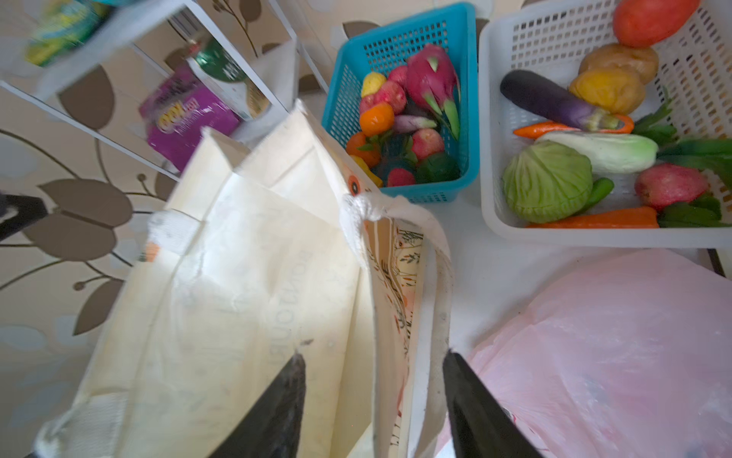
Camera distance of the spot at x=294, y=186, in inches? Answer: That's 8.8 in.
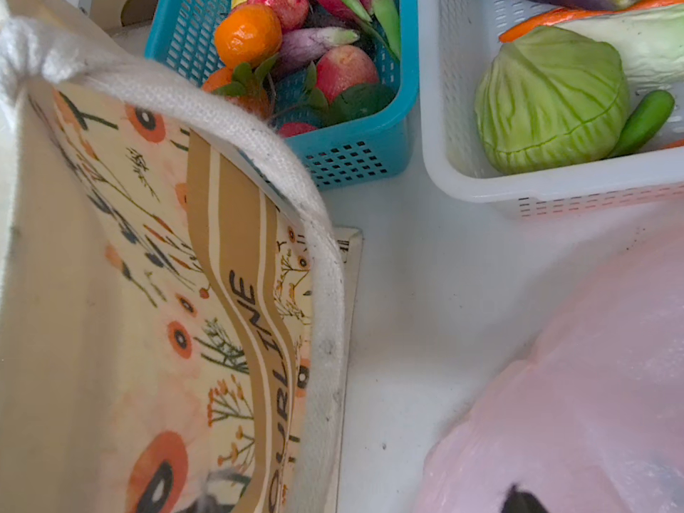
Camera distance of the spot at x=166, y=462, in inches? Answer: That's 5.5 in.
